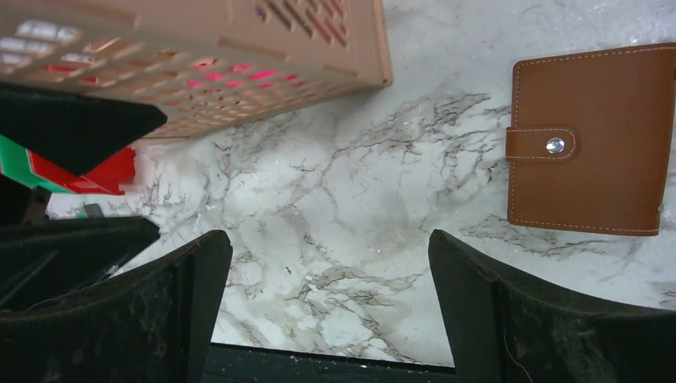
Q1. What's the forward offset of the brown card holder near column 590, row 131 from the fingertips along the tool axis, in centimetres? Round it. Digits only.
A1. 7

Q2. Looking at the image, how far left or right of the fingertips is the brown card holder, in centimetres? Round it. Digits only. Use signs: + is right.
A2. 15

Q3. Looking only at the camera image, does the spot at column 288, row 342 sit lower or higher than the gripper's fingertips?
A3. lower

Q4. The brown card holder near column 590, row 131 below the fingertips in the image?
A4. no

